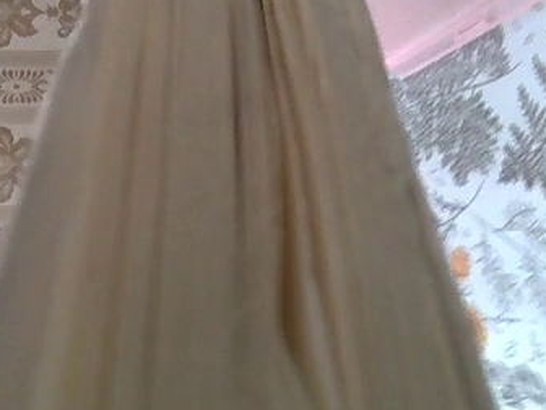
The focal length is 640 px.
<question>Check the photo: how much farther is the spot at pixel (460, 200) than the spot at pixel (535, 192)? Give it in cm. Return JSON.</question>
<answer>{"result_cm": 6.0}</answer>
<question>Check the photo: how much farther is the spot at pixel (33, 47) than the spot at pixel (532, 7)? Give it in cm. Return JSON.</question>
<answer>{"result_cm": 22.2}</answer>
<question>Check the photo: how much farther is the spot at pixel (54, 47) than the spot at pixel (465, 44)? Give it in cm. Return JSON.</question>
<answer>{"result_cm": 17.6}</answer>
